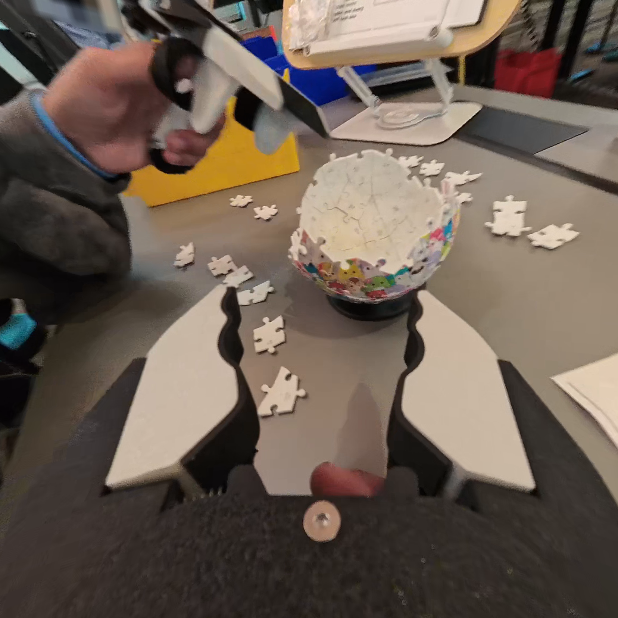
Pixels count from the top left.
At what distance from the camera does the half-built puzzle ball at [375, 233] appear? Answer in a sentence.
From the viewpoint of this photo, the half-built puzzle ball at [375, 233] is 0.253 meters away.
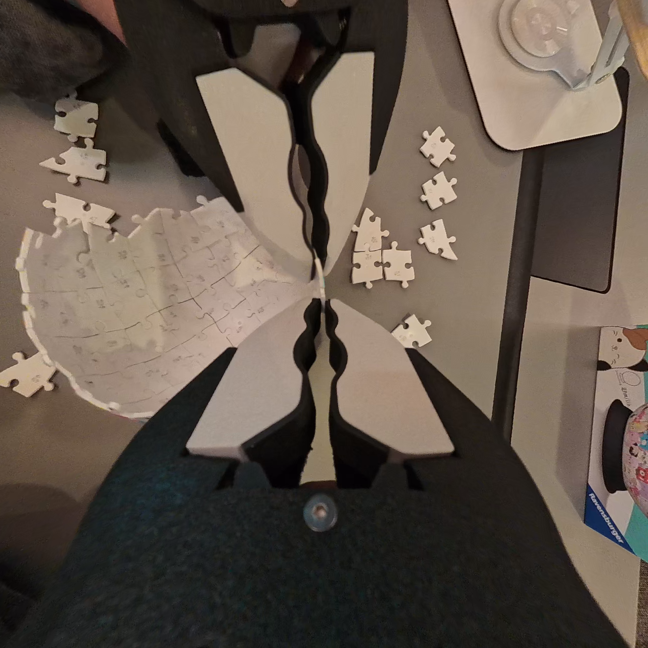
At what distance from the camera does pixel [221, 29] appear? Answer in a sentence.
From the viewpoint of this photo, pixel [221, 29] is 0.082 meters away.
